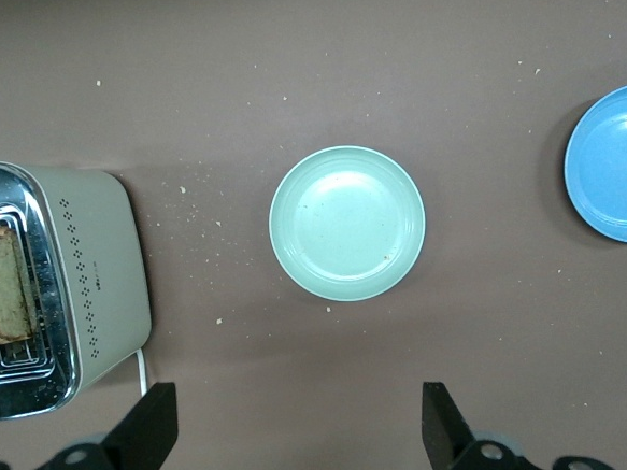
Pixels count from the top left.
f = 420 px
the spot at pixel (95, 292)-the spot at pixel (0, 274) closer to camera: spot at pixel (0, 274)
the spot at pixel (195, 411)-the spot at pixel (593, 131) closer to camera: spot at pixel (593, 131)
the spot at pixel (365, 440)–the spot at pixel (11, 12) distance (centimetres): 73.7
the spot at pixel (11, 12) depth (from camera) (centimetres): 54.5
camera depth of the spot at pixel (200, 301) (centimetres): 57.2
